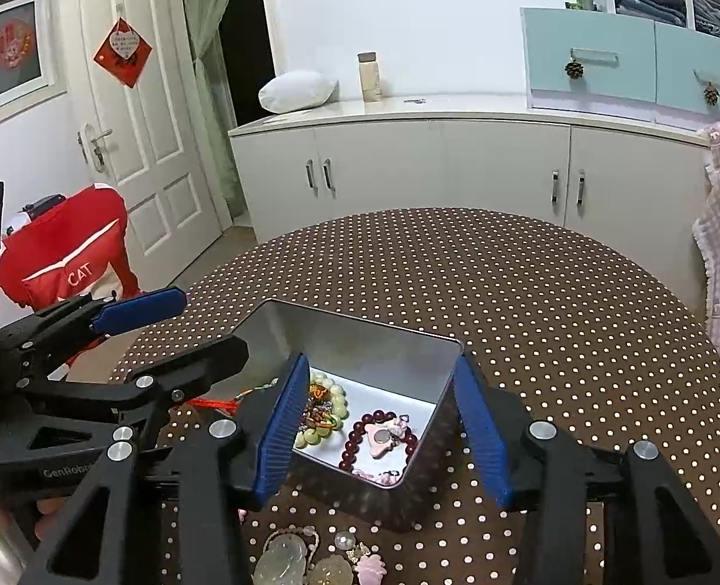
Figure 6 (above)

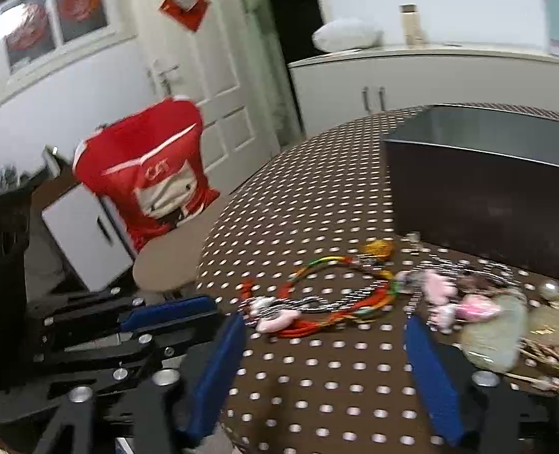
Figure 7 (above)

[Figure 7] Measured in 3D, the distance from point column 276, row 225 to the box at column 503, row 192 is 17.0 cm.
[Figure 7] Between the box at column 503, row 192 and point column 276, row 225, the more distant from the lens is point column 276, row 225.
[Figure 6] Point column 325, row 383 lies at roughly 25.6 cm from the camera.
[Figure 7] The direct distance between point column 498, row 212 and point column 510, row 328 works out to 6.4 cm.
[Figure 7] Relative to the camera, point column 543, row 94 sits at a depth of 61.3 cm.
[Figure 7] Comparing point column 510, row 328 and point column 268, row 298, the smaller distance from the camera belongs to point column 510, row 328.
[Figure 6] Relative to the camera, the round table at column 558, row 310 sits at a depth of 28.4 cm.
